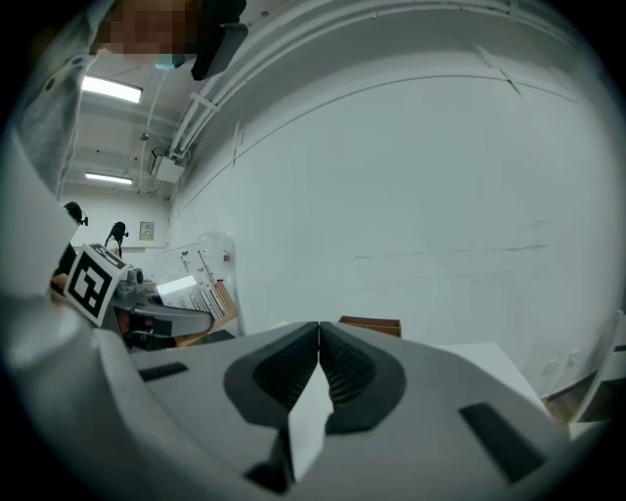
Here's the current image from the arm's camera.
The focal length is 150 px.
Question: what is distance of pixel <418, 145> to the camera
[inches]
Answer: roughly 22.0 in

Question: I want the one farther from the camera, pixel <446, 297> or pixel <332, 241>.
Answer: pixel <332, 241>

Question: Nearer to camera: pixel <327, 248>, or pixel <424, 309>?
Answer: pixel <424, 309>

Question: How much distance lies between pixel <446, 297> and pixel <259, 320>, point to point? [inches]
Answer: roughly 49.2 in

Question: camera to pixel <188, 335> distance pls
[inches]
Answer: roughly 5.2 in

